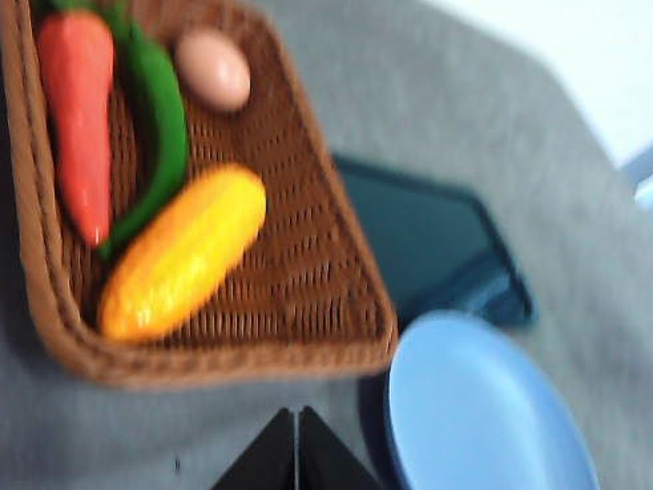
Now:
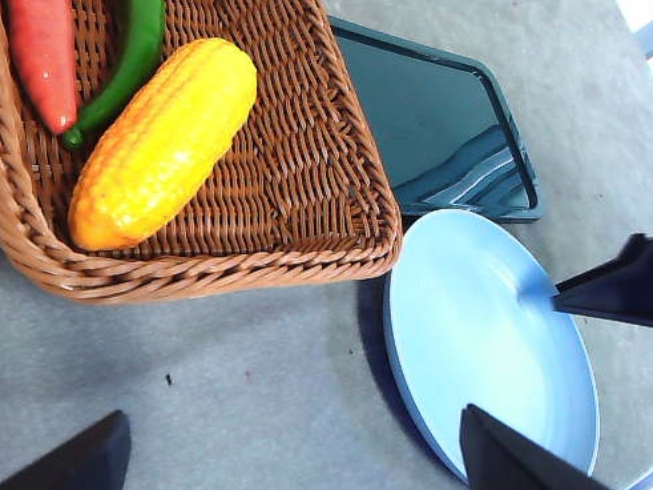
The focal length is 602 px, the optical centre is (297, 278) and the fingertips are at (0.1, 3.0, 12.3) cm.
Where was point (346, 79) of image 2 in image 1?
[345, 204]
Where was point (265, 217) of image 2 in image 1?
[271, 316]
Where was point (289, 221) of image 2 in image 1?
[293, 319]
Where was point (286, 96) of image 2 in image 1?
[292, 218]
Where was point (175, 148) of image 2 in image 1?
[192, 259]
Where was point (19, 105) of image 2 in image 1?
[60, 223]
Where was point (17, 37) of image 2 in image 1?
[63, 170]
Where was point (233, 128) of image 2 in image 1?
[243, 244]
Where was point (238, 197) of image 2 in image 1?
[247, 299]
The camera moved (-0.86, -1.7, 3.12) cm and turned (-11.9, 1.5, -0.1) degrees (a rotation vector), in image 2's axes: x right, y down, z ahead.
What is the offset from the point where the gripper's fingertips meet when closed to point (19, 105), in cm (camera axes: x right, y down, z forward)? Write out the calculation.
In image 1: (60, 223)
Lens distortion: small, but the shift is too small to rely on once the turn is undone
Depth by eye: about 26.6 cm
Right of the camera = (x - centre x) * depth / focal length = (19 - 297) * 26.6 / 602 = -12.3 cm
Down from the camera = (y - centre y) * depth / focal length = (105 - 278) * 26.6 / 602 = -7.6 cm
Offset = (right, down, depth) - fingertips = (-12.3, -7.6, 26.6) - (0.1, 3.0, 12.3) = (-12.4, -10.6, 14.3) cm
Would the fingertips close on that exact spot? no
